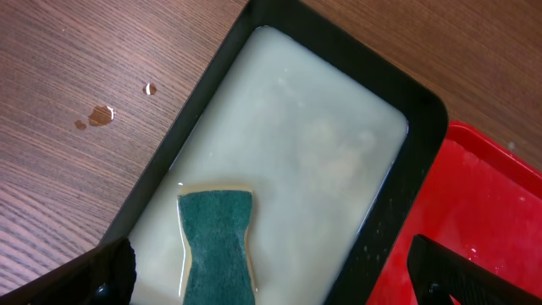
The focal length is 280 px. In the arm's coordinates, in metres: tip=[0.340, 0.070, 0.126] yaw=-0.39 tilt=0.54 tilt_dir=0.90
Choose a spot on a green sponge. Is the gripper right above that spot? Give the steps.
Green sponge: at (215, 208)
Where the gripper would land: (244, 208)
Error right in the image ~ -0.021 m
Error up in the image ~ 0.000 m
Image right, in the arm's axes = (cos(yaw), sin(yaw)) = (cos(-0.39), sin(-0.39)) = (0.925, -0.380)
Image up, in the arm's axes = (-sin(yaw), cos(yaw)) = (0.380, 0.925)
Move = error right * image right + error up * image up = -0.021 * (0.925, -0.380) + 0.000 * (0.380, 0.925) = (-0.019, 0.008) m
Goal = tip + move = (0.340, 0.070) + (-0.019, 0.008) = (0.321, 0.078) m
Distance to move = sqrt((-0.019)**2 + 0.008**2) = 0.021 m
Lined up (within 0.02 m)? 0.021 >= 0.02, so no
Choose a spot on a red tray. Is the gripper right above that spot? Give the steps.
Red tray: at (477, 210)
Where the gripper would land: (244, 208)
Error right in the image ~ 0.233 m
Error up in the image ~ -0.009 m
Image right, in the arm's axes = (cos(yaw), sin(yaw)) = (cos(-0.39), sin(-0.39)) = (0.925, -0.380)
Image up, in the arm's axes = (-sin(yaw), cos(yaw)) = (0.380, 0.925)
Move = error right * image right + error up * image up = 0.233 * (0.925, -0.380) + (-0.009) * (0.380, 0.925) = (0.212, -0.097) m
Goal = tip + move = (0.340, 0.070) + (0.212, -0.097) = (0.552, -0.027) m
Distance to move = sqrt(0.212**2 + (-0.097)**2) = 0.233 m
Lined up (within 0.02 m)? 0.233 >= 0.02, so no
